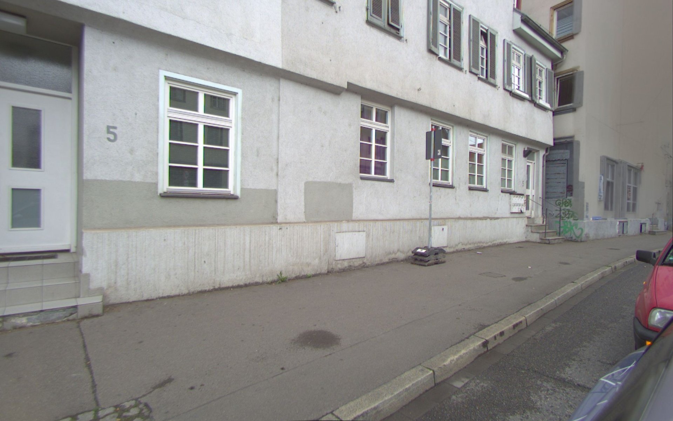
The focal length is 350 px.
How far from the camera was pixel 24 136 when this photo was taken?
18.5 feet

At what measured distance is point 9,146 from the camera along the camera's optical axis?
4.57 meters

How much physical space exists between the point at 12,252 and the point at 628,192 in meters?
20.1

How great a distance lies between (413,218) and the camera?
330 inches

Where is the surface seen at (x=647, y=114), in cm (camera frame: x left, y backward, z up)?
(-1427, -1575, 399)

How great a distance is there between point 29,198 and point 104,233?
1404mm

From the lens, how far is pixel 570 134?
13519mm

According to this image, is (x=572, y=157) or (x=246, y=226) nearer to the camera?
(x=246, y=226)

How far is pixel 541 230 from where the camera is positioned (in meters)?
12.3

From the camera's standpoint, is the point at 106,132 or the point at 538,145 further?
the point at 538,145

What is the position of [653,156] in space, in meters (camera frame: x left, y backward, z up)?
(-14.86, -16.07, 2.21)

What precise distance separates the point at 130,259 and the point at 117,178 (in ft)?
3.41

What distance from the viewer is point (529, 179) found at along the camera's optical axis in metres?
13.6

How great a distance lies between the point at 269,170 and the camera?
599 cm

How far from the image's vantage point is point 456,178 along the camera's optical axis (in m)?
9.76

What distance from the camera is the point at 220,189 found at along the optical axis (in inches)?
218

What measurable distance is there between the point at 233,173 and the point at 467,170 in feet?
23.3

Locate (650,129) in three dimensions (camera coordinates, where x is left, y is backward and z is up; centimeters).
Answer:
(-1460, -1594, 338)

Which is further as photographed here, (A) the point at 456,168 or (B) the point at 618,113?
(B) the point at 618,113

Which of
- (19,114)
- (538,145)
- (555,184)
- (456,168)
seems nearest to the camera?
(19,114)

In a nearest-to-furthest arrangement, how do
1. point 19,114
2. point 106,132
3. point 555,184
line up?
point 106,132 < point 19,114 < point 555,184

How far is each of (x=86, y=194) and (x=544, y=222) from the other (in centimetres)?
1399

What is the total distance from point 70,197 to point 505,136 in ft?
38.7
